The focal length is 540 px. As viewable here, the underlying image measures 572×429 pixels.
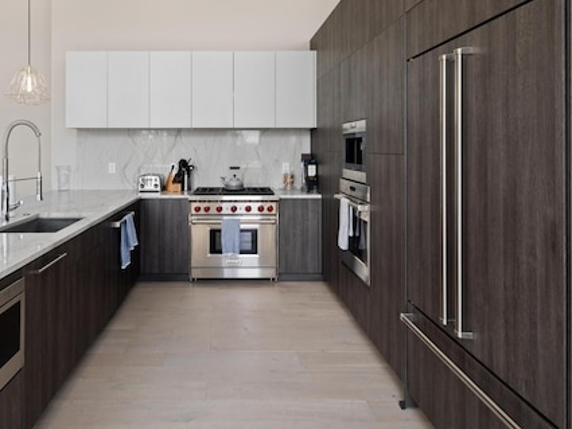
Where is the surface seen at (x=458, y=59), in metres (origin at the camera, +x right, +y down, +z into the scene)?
(0.61, -0.55, 1.96)

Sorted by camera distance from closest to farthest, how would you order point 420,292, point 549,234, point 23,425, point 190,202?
point 549,234
point 23,425
point 420,292
point 190,202

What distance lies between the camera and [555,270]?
148 centimetres

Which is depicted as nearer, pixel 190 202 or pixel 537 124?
pixel 537 124

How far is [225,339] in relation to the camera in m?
3.64

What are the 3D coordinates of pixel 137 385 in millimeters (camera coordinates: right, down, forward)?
(-801, 921, 2892)

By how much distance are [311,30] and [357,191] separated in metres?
2.68

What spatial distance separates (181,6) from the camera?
5485mm

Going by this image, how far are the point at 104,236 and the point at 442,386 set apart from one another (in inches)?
89.0

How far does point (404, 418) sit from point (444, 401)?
45 centimetres

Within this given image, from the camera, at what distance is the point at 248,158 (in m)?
5.69

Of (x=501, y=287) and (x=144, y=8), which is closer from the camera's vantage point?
(x=501, y=287)

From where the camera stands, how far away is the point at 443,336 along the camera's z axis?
7.35ft

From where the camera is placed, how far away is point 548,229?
59.0 inches

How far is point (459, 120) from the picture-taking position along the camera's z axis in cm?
198

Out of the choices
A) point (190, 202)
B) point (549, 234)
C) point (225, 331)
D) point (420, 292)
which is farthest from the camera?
point (190, 202)

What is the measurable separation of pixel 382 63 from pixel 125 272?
8.65ft

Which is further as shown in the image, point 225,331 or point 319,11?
point 319,11

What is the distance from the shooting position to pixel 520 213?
1630 millimetres

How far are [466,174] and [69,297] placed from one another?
199cm

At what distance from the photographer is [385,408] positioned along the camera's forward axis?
274 cm

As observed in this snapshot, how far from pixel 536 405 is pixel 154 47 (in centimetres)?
497

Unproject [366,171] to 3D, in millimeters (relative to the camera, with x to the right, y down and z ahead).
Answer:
(497, -271, 3405)
